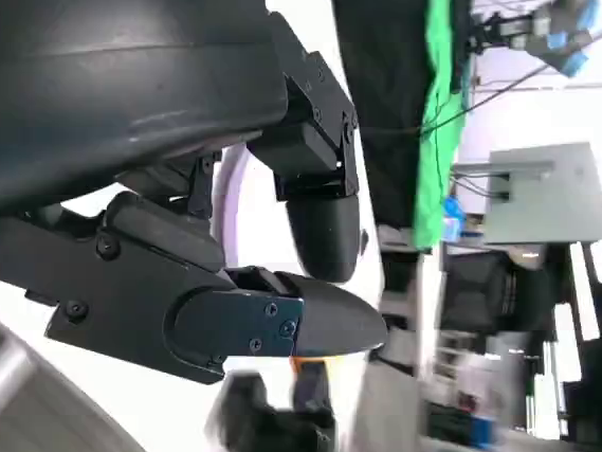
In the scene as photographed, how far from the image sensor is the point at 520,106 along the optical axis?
77.40 inches

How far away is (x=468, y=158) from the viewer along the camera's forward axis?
2.20 m

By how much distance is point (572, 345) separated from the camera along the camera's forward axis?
11.700 feet

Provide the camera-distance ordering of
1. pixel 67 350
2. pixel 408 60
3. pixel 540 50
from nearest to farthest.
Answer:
pixel 67 350, pixel 408 60, pixel 540 50

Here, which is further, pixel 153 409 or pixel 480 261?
pixel 480 261

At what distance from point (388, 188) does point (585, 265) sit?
332.1 centimetres

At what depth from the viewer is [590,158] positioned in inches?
54.99

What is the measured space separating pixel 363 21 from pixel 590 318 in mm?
3799

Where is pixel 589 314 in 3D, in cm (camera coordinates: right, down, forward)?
(244.7, 75.7, 352.5)

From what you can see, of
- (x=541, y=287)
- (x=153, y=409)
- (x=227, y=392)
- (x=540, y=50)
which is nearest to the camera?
(x=153, y=409)

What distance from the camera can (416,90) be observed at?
0.85 m

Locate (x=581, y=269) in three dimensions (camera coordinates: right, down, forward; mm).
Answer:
(2353, 366, 3499)

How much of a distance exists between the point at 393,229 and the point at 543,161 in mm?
706

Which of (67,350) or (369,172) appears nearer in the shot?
(67,350)

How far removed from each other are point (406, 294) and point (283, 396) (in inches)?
37.42

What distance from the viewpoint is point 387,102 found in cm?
86.2

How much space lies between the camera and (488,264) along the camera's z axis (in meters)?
1.84

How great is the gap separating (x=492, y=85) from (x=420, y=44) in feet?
4.46

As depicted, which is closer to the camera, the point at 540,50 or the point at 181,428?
the point at 181,428

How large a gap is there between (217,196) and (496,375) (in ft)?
12.38

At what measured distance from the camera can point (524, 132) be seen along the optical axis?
2.03 meters

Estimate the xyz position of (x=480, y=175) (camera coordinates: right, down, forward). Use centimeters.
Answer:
(63.5, -18.0, 148.1)

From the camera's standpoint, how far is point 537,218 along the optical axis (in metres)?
1.28
